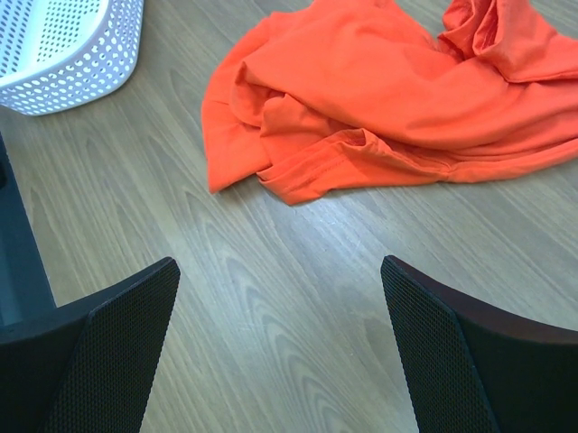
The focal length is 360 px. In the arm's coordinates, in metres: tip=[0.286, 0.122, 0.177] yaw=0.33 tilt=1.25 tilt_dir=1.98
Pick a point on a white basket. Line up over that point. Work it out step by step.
White basket: at (69, 51)
Going straight down, the gripper lands at: (330, 309)
Offset right in the picture ≈ -0.250 m
Offset up in the picture ≈ 0.262 m
Picture right, in the arm's axes = (cos(yaw), sin(yaw)) = (cos(0.33), sin(0.33)) = (0.946, 0.324)
Picture up, in the arm's axes = (-sin(yaw), cos(yaw)) = (-0.324, 0.946)
Move = offset right · picture right + offset up · picture up = -0.250 · (0.946, 0.324) + 0.262 · (-0.324, 0.946) = (-0.321, 0.167) m
Target = tip + move = (0.286, 0.122) + (-0.321, 0.167) = (-0.035, 0.289) m
Length of the move = √((-0.321)² + 0.167²) = 0.362 m
Lined up already (within 0.02 m)? 0.362 ≥ 0.02, so no
